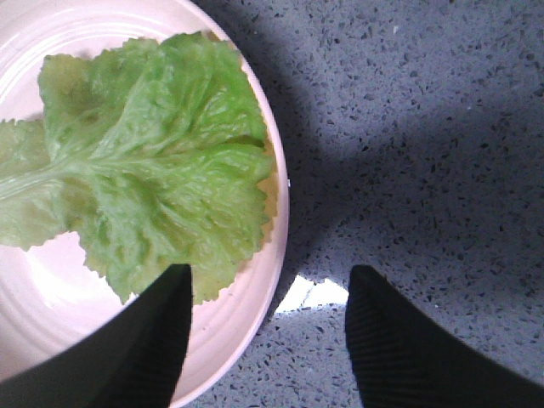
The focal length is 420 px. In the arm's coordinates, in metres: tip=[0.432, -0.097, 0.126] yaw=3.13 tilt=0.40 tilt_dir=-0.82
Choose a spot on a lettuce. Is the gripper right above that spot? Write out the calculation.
Lettuce: pixel (144, 159)
Where the gripper would land: (313, 246)
Gap right in the picture ≈ -0.070 m
Gap up in the picture ≈ 0.038 m
Picture right, in the arm's axes = (cos(yaw), sin(yaw)) = (cos(3.13), sin(3.13)) = (-1.000, 0.012)
Picture up, in the arm's axes = (-sin(yaw), cos(yaw)) = (-0.012, -1.000)
Move = gap right × picture right + gap up × picture up = -0.070 × (-1.000, 0.012) + 0.038 × (-0.012, -1.000) = (0.070, -0.039) m
Target = tip + move = (0.432, -0.097) + (0.070, -0.039) = (0.502, -0.136) m
Length of the move = √(0.070² + (-0.039)²) = 0.080 m
Lined up (within 0.02 m)? 0.080 ≥ 0.02, so no
